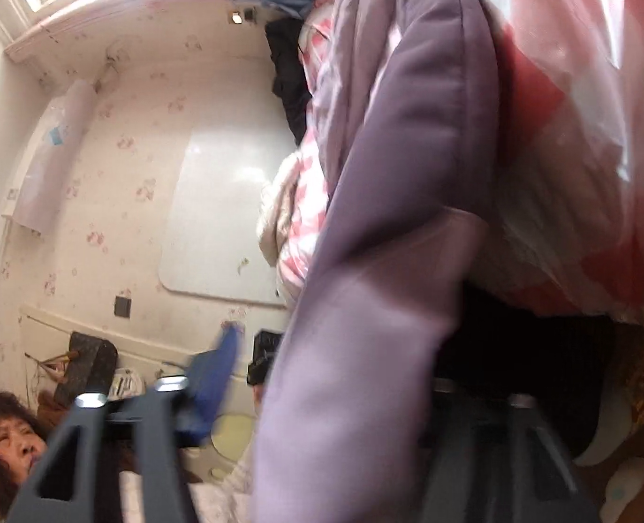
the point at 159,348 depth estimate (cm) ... 111
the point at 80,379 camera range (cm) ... 82
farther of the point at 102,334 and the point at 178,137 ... point at 178,137
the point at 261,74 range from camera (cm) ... 132
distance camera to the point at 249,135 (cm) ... 126
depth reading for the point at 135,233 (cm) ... 116
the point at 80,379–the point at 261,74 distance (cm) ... 177
